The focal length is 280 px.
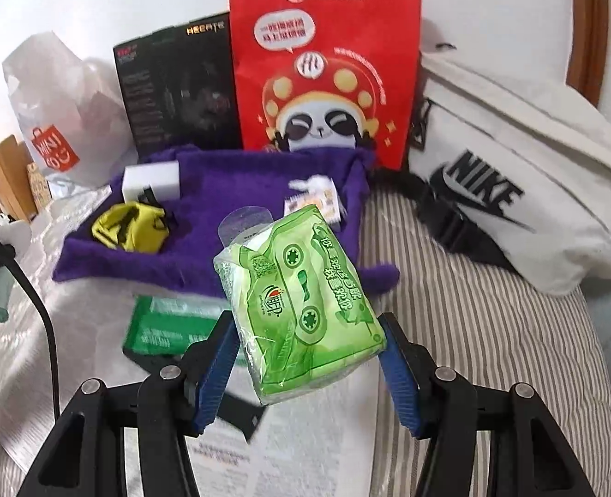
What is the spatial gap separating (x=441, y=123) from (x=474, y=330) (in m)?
0.229

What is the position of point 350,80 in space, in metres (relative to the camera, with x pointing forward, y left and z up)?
(0.292, -0.053, 0.200)

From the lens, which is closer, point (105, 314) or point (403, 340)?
point (403, 340)

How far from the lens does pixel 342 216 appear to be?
29.7cm

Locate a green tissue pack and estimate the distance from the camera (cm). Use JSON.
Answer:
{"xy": [296, 300], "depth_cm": 10.5}

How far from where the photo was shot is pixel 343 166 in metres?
0.345

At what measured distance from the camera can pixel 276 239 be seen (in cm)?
11.9

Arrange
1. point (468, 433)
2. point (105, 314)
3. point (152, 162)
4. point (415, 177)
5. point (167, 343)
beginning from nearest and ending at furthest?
point (468, 433), point (167, 343), point (105, 314), point (415, 177), point (152, 162)

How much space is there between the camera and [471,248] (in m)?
0.269

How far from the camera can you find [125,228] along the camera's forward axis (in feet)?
0.931

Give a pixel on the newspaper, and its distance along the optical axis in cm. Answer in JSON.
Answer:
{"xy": [302, 462], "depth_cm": 14.9}

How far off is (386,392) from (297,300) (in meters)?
0.132

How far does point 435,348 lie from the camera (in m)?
0.207

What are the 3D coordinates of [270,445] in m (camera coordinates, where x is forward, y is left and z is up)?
(0.159, 0.024, -0.134)

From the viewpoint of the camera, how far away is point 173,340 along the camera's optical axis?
0.678ft

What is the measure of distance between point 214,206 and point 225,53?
0.206 m

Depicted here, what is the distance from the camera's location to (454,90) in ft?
0.822

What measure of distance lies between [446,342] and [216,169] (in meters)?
0.362

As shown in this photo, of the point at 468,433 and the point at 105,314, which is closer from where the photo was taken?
the point at 468,433
